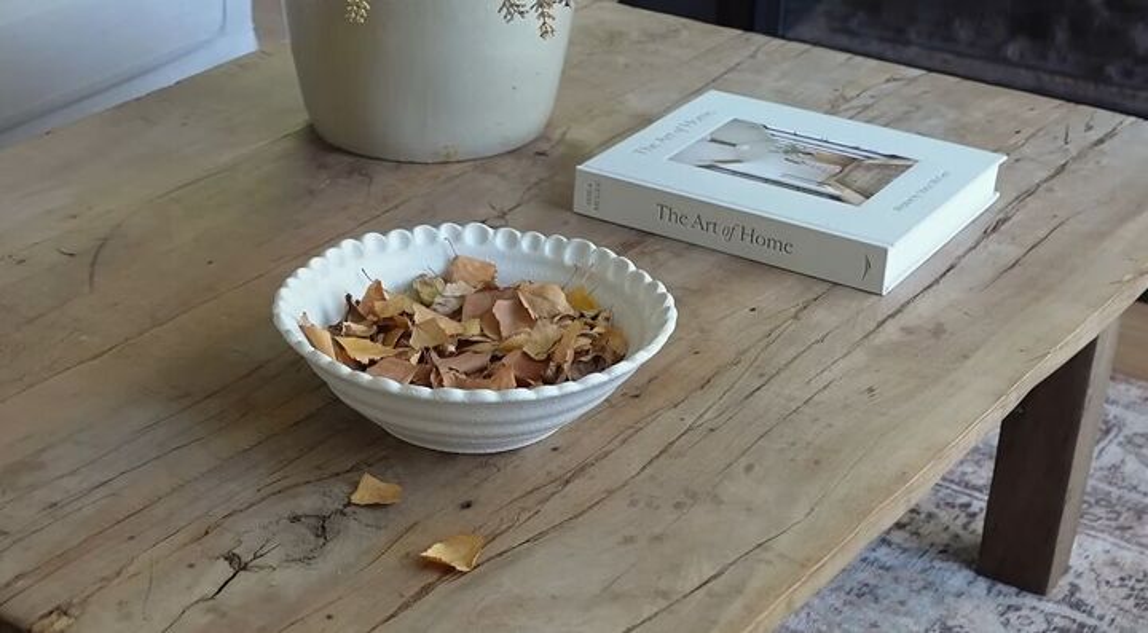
What's the end-to-end length of the white scalloped bowl at (474,405)?
Answer:
0.8 ft.
What's the end-to-end length of the white book cover?
Answer:
1.0 ft.
What's the end-to-end length of the scalloped bowl rim?
Answer:
0.8 ft.
